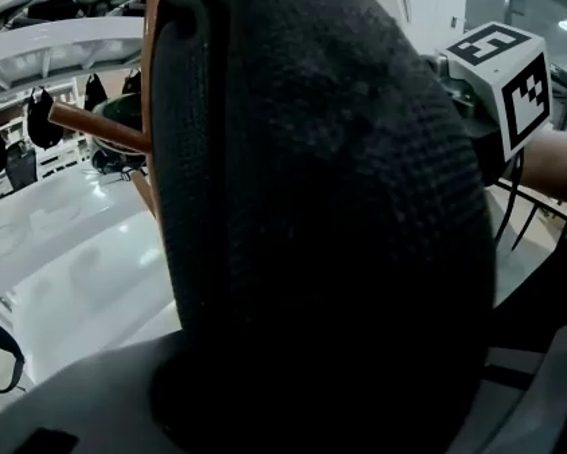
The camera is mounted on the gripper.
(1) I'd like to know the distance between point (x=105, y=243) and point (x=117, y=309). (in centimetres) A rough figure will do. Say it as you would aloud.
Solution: Forty-one centimetres.
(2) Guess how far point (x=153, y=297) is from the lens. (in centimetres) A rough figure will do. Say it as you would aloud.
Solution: Sixty-eight centimetres.
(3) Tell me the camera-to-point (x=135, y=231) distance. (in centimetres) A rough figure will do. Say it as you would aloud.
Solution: Ninety-two centimetres.
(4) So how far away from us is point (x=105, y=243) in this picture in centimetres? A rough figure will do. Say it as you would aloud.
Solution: Eighty-two centimetres.
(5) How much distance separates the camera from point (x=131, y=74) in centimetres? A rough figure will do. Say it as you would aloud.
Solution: Sixty-nine centimetres.
